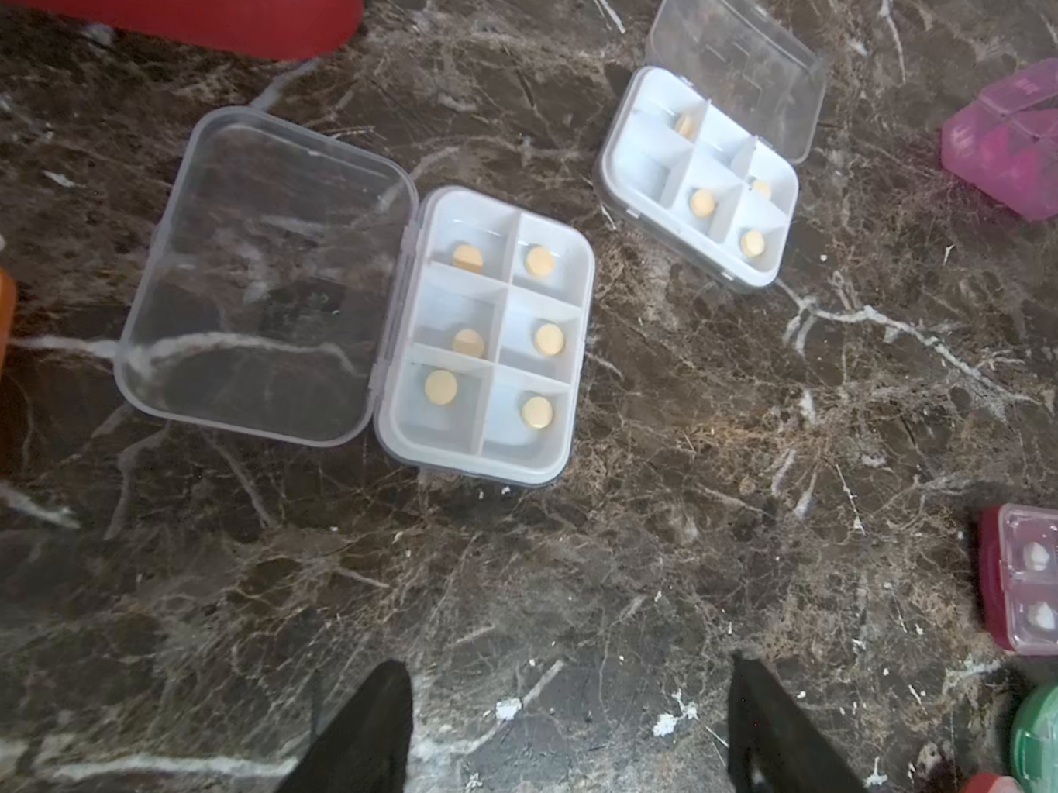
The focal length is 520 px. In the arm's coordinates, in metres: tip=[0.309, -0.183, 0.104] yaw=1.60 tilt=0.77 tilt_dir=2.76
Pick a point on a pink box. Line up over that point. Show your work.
Pink box: at (1035, 586)
Where the gripper would land: (466, 614)
Error right in the image ≈ 0.285 m
Error up in the image ≈ 0.000 m
Image right, in the arm's axes = (cos(yaw), sin(yaw)) = (cos(1.60), sin(1.60)) = (-0.029, 1.000)
Image up, in the arm's axes = (-sin(yaw), cos(yaw)) = (-1.000, -0.029)
Move = error right × image right + error up × image up = 0.285 × (-0.029, 1.000) + 0.000 × (-1.000, -0.029) = (-0.008, 0.285) m
Target = tip + move = (0.309, -0.183) + (-0.008, 0.285) = (0.301, 0.102) m
Distance to move = √((-0.008)² + 0.285²) = 0.285 m
Lined up before moving (within 0.02 m)? 0.285 ≥ 0.02, so no
